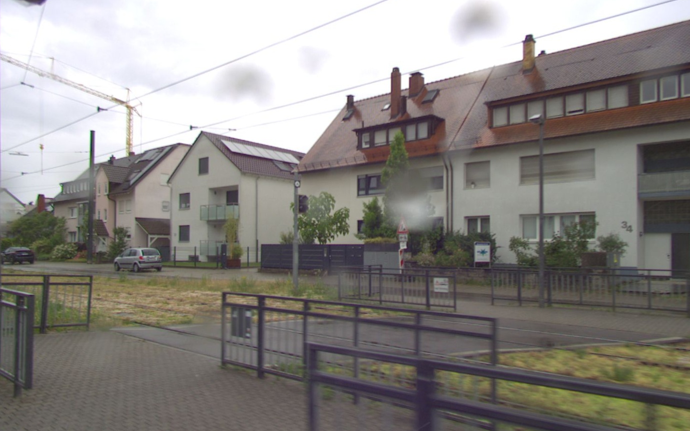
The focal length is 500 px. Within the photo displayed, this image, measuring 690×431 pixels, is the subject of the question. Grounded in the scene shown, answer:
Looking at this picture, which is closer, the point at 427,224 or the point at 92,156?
the point at 427,224

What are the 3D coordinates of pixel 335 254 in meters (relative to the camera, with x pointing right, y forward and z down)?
(-0.54, 25.68, 1.95)

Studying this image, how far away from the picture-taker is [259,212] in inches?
1596

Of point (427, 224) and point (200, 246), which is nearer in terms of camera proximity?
point (427, 224)

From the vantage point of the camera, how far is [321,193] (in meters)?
33.0

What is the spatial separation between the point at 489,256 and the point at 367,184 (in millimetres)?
10404

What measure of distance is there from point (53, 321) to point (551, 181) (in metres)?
21.2

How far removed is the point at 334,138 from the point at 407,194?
1218 cm

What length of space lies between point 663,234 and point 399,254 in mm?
11421

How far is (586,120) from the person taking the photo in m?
22.6

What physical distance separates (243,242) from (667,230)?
28035mm

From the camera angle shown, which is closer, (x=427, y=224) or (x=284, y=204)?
(x=427, y=224)

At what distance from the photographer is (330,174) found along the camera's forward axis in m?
32.6

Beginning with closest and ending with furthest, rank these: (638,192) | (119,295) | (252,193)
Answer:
(119,295) < (638,192) < (252,193)

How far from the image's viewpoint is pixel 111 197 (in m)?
51.0

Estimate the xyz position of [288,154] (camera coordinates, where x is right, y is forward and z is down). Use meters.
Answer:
(-5.64, 49.33, -5.86)

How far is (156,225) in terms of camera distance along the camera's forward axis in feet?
163

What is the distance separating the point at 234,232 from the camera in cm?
3333

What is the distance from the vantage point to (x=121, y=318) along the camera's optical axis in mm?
10472

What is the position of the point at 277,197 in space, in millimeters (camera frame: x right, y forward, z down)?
(-5754, 42168, -1512)

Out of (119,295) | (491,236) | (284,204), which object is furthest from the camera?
(284,204)

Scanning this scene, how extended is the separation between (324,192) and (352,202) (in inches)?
165

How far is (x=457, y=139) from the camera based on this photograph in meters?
26.8
